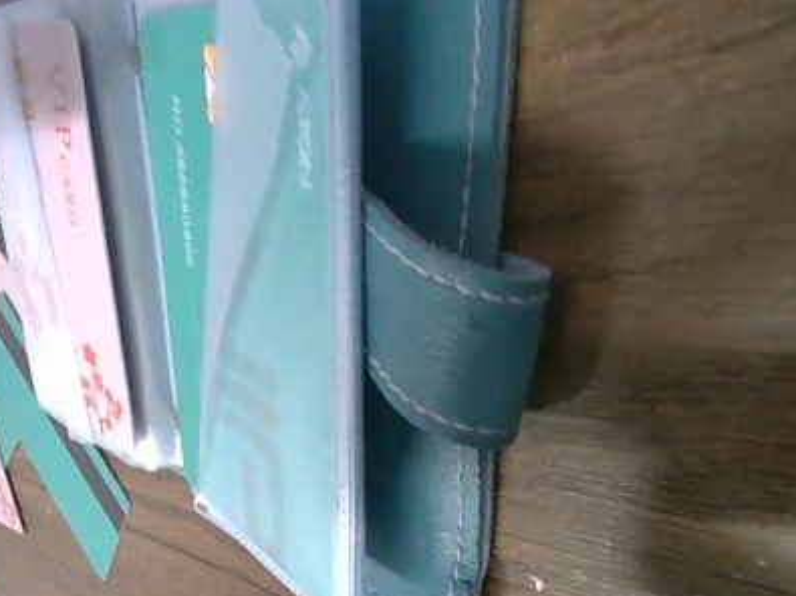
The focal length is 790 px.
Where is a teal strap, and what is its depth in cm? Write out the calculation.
Position in the image: (458, 327)
Edges: (364, 301), (536, 358)
Size in pixels = sqrt((536 - 364)^2 + (358 - 301)^2) = 181 px
Physical size ≈ 2.1 cm
Distance = focal length * physical size / size in pixels = 790 * 2.1 / 181 = 9.2 cm
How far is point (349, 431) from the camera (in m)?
0.105
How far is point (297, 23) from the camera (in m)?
0.089
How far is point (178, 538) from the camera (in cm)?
20.3
